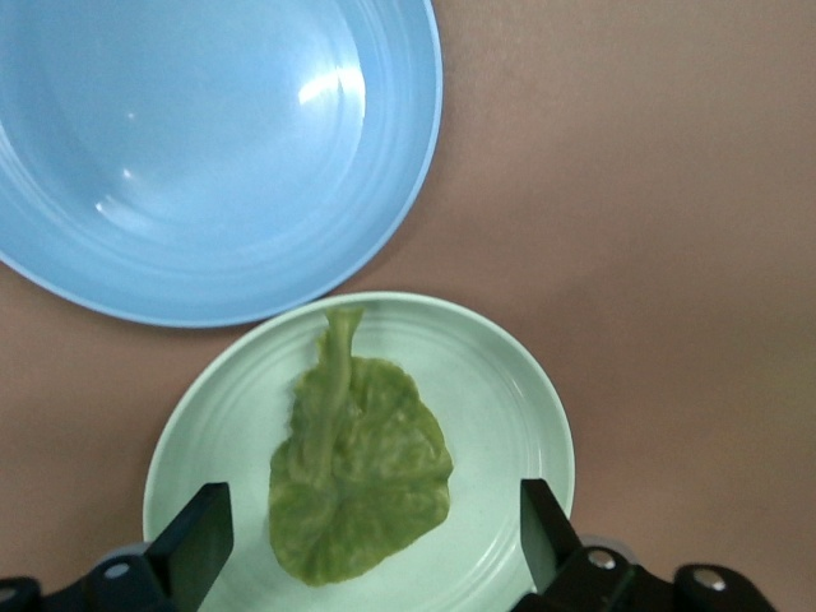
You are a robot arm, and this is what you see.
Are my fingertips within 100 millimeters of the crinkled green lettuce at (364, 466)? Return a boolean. true
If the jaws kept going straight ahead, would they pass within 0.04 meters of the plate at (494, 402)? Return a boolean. false
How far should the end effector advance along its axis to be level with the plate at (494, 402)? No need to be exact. 8 centimeters
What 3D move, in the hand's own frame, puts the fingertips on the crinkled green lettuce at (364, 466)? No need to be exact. left 1 centimeter, down 2 centimeters and forward 6 centimeters
